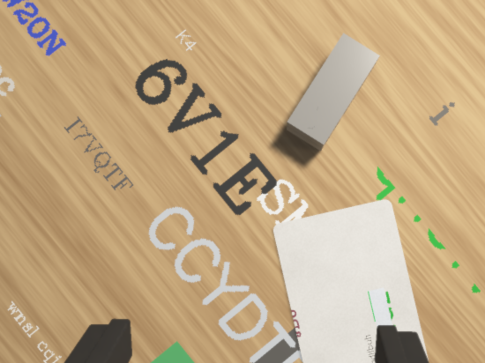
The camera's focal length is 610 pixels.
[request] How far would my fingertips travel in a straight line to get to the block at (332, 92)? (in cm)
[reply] 12.1 centimeters.
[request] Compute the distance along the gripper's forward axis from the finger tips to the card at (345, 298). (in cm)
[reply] 8.9 centimeters.
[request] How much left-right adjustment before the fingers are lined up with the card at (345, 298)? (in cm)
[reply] Right: 3.4 centimeters.
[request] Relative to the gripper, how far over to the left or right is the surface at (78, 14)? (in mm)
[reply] Left: 86 millimeters.
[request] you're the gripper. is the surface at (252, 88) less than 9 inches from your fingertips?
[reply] Yes.
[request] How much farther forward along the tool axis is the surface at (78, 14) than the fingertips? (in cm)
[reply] 13.0 centimeters.
